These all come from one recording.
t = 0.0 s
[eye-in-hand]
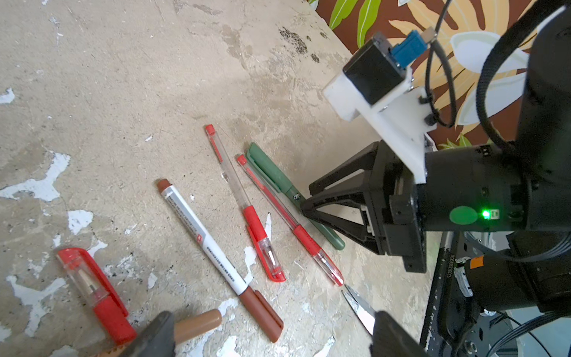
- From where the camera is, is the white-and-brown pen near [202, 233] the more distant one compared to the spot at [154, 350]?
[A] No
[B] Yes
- B
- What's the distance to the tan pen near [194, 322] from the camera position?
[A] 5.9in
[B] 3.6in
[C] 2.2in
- A
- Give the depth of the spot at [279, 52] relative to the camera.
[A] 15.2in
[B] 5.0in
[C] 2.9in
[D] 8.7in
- A
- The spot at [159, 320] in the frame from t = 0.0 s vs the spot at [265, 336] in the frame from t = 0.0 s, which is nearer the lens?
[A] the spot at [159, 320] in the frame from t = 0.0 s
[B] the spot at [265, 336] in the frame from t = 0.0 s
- A
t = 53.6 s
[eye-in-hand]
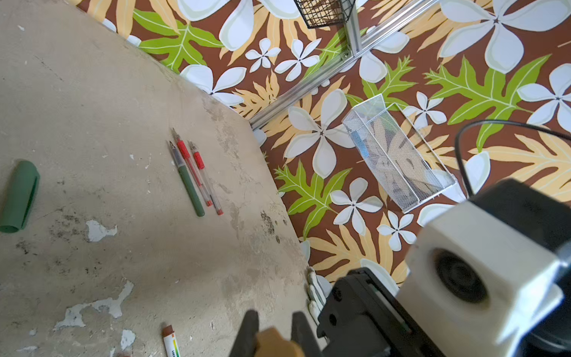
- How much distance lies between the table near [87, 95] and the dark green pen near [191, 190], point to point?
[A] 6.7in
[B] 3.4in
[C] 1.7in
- A
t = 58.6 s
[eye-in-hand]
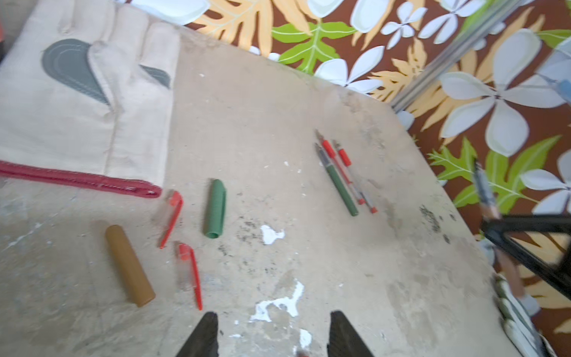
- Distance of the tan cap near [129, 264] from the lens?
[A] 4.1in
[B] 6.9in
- B
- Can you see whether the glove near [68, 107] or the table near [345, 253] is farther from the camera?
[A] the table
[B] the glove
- A
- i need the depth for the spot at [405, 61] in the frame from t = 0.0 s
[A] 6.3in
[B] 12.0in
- A
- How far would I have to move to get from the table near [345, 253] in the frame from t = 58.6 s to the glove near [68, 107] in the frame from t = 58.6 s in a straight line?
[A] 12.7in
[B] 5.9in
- A
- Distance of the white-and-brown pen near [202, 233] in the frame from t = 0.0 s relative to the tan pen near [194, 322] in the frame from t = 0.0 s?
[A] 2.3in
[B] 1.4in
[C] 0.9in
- A
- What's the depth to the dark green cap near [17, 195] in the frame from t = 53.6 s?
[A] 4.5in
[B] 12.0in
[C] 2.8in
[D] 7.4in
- D
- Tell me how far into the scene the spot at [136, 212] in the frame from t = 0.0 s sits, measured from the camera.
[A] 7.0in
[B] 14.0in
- A
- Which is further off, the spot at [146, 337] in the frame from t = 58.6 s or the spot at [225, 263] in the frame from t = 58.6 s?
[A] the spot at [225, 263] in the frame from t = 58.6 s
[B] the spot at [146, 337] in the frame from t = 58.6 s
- A
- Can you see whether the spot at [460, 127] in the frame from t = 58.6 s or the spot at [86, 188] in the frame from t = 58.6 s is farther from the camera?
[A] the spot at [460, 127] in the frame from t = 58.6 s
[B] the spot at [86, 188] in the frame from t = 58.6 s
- A
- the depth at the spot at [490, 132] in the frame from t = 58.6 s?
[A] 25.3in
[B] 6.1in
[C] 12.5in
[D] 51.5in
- A
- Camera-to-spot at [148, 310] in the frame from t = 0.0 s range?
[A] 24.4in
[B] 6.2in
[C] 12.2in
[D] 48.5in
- B
